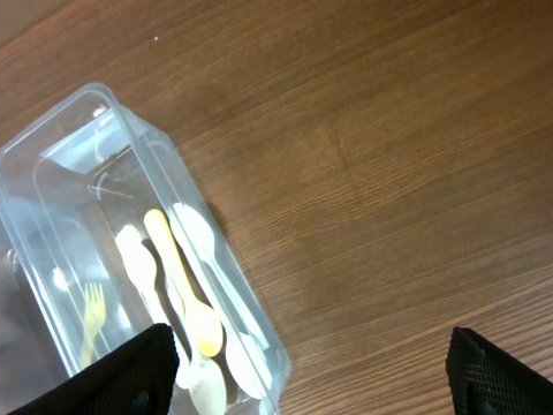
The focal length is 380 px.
Prompt: Is the spoon container at column 61, row 150 left or right of the gripper, and by how much?
Response: Left by 0.241 metres

Prompt: Distance the end effector must still advance to draw level with the spoon container at column 61, row 150?
Response: 0.272 metres

